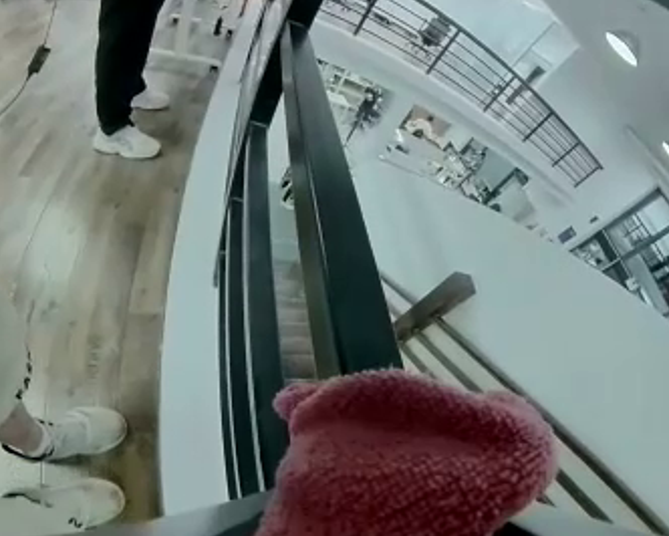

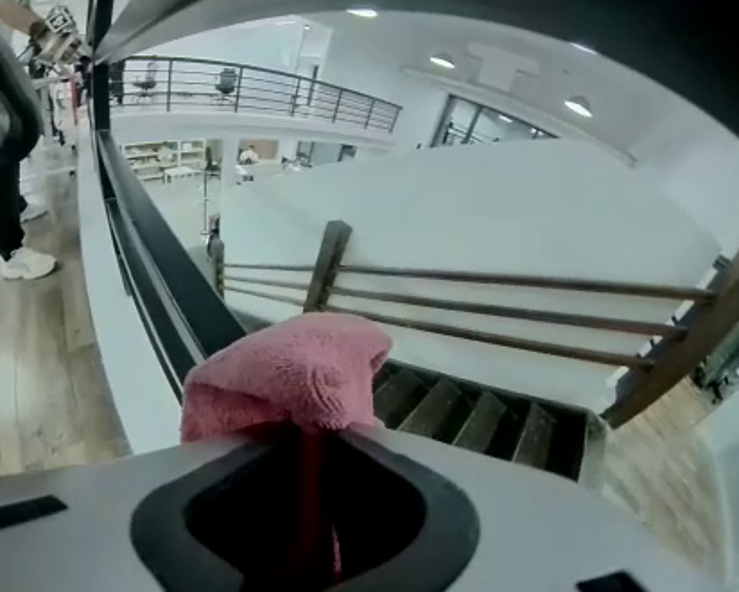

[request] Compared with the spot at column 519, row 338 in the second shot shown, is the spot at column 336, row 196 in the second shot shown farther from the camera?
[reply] yes
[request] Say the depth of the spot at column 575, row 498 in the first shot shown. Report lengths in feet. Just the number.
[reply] 3.0
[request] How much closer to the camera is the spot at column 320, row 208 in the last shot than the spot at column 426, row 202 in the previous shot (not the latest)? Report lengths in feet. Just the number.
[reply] 1.1
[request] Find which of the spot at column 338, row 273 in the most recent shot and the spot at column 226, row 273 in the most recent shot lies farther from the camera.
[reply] spot at column 226, row 273 in the most recent shot
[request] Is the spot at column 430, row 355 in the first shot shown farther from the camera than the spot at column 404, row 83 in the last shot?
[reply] no
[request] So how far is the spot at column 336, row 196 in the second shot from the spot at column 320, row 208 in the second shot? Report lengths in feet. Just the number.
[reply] 0.7
